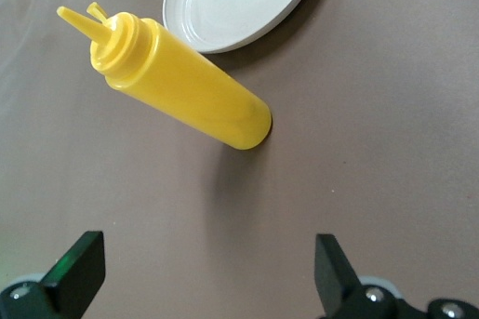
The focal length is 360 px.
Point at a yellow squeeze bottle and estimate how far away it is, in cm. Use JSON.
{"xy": [144, 61], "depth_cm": 20.6}
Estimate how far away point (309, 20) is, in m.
0.322
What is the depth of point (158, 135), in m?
0.380
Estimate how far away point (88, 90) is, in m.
0.496
